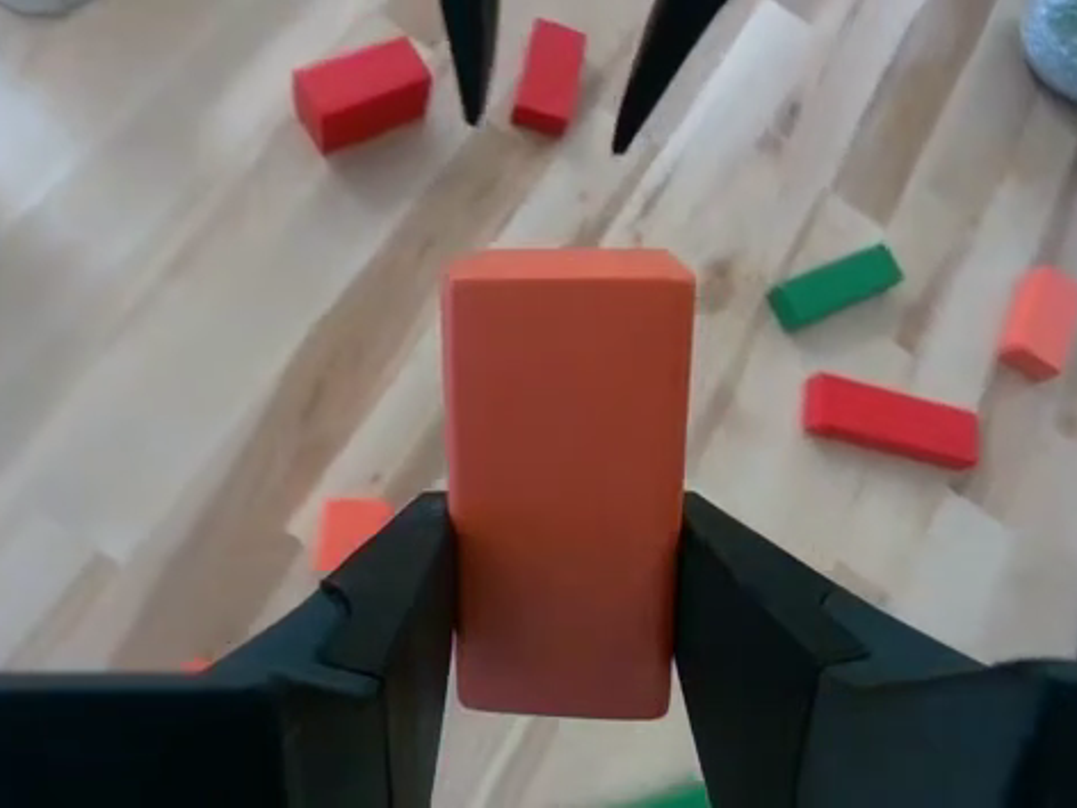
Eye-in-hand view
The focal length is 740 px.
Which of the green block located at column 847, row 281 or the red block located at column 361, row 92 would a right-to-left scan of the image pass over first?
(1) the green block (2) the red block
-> (1) the green block
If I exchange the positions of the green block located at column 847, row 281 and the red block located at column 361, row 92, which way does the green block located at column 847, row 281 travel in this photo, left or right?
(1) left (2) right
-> (1) left
